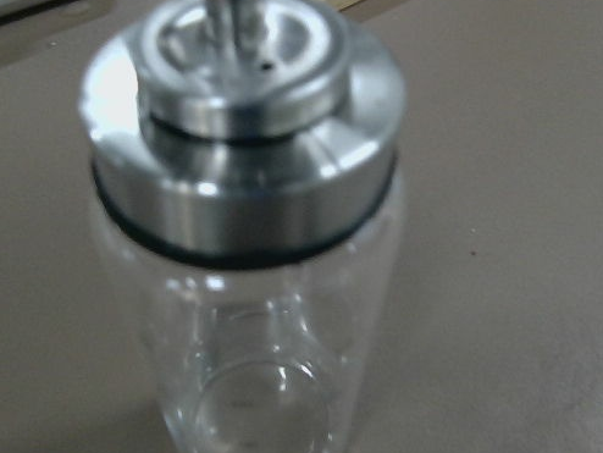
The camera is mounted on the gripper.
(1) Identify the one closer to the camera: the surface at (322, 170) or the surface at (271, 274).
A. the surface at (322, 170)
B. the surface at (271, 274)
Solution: A
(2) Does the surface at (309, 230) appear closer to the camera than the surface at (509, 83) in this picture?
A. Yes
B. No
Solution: A
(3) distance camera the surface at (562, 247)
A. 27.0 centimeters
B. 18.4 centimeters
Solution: A
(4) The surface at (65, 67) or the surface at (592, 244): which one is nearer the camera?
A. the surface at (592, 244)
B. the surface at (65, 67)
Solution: A
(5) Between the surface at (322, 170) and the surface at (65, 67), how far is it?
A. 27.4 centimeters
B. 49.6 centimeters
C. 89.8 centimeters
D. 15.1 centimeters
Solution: A
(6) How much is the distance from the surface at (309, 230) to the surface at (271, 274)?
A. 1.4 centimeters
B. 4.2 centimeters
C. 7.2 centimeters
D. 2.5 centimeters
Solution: D
